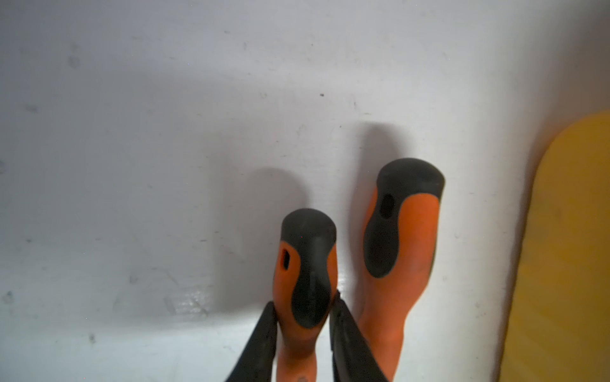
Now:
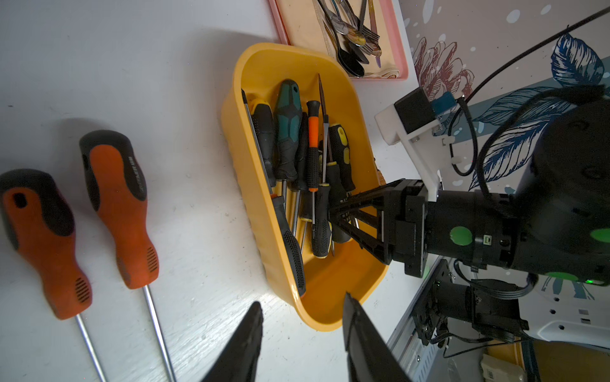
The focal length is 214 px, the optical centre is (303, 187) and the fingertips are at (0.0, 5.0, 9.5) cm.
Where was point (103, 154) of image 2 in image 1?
[421, 208]
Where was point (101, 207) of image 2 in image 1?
[384, 278]
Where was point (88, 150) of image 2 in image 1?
[403, 193]
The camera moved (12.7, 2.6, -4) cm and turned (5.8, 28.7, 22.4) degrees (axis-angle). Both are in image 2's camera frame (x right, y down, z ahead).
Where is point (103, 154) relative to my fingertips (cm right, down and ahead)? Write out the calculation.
In image 1: (421, 208)
Lens distortion: small
Without the rotation = (421, 208) rotated by (-5.8, -28.7, -22.4) degrees = (309, 204)
Parallax in x = 309 - 103 = 206 px
Pixels from centre = 309 - 303 = 6 px
Depth = (focal length * move right - pixels from centre * move ahead) / parallax = (214 * 12.7 - 6 * (-4)) / 206 = (2717.8 - (-24)) / 206 = 2741.8 / 206 = 13.3 cm
Right of the camera ≈ -12.5 cm
Down from the camera ≈ -1.9 cm
From the fingertips = (right, down, depth) - fingertips = (-12.5, -1.9, 13.3) - (0.0, 5.0, 9.5) = (-12.5, -6.9, 3.8) cm
Is that point where the fingertips would close? no
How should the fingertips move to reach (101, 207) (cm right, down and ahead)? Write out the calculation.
In image 1: (384, 278)
Lens distortion: small
Without the rotation = (384, 278) rotated by (-5.8, -28.7, -22.4) degrees = (307, 278)
Parallax in x = 307 - 101 = 206 px
Pixels from centre = 307 - 303 = 4 px
Depth = (focal length * move right - pixels from centre * move ahead) / parallax = (214 * 12.7 - 4 * (-4)) / 206 = (2717.8 - (-16)) / 206 = 2733.8 / 206 = 13.3 cm
Right of the camera = (x - centre x) * depth / focal length = (101 - 303) * 13.3 / 214 = -12.6 cm
Down from the camera = (y - centre y) * depth / focal length = (207 - 187) * 13.3 / 214 = 1.2 cm
From the fingertips = (right, down, depth) - fingertips = (-12.6, 1.2, 13.3) - (0.0, 5.0, 9.5) = (-12.6, -3.8, 3.8) cm
Is that point where the fingertips would close? no
